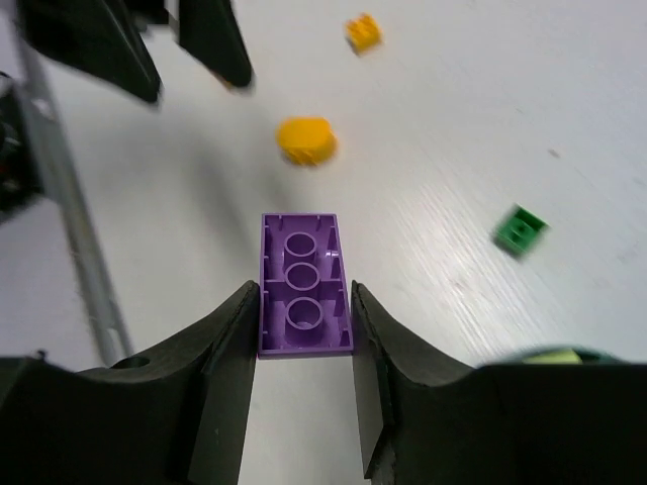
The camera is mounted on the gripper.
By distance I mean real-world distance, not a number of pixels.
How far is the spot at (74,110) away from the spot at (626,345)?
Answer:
Taking depth into account, the spot at (74,110) and the spot at (626,345) are 0.720m apart.
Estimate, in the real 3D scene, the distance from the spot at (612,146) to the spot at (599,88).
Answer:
The segment joining the spot at (612,146) and the spot at (599,88) has a length of 0.062m.
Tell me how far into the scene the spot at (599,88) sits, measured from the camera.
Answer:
In this image, the depth of the spot at (599,88) is roughly 0.379m.
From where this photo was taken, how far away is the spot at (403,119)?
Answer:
Along the camera's viewing axis, the spot at (403,119) is 0.427m out.
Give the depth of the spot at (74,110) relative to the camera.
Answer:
The estimated depth of the spot at (74,110) from the camera is 0.572m.
